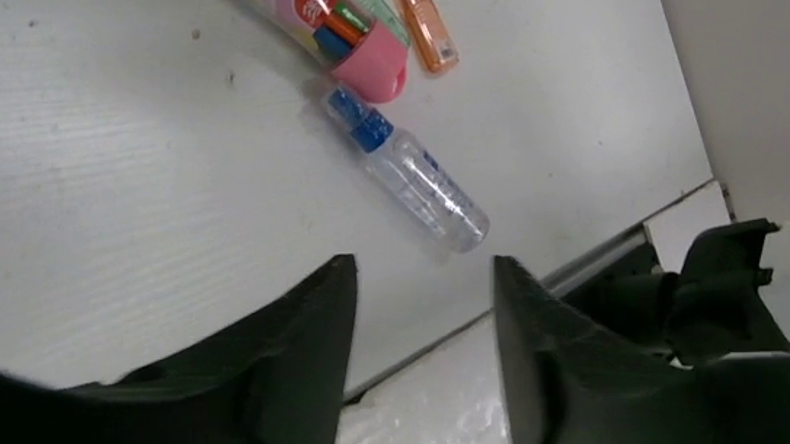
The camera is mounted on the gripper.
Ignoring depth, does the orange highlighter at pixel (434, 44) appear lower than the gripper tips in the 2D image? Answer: No.
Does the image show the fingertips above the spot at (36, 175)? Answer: No.
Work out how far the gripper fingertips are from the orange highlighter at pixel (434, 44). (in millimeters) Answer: 272 mm.
